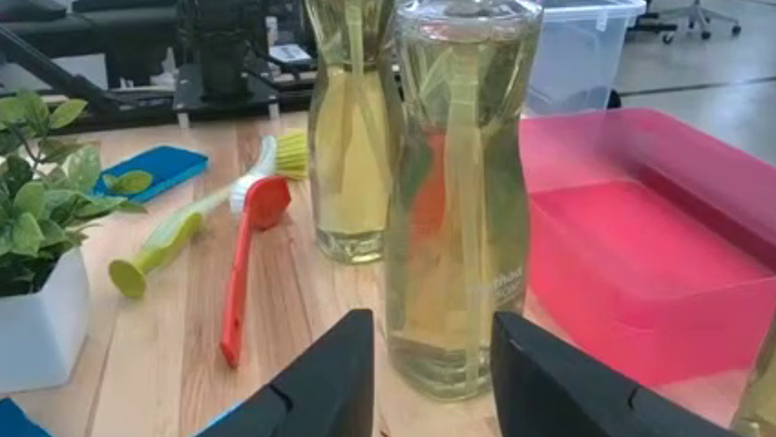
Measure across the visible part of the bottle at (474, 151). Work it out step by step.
Actual size: about 5.3 cm
Edges: (403, 147), (518, 154)
Size in pixels = sqrt((518 - 403)^2 + (154 - 147)^2) = 115 px
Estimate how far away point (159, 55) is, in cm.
101.8
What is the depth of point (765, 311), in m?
0.318
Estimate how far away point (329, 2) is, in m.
0.363
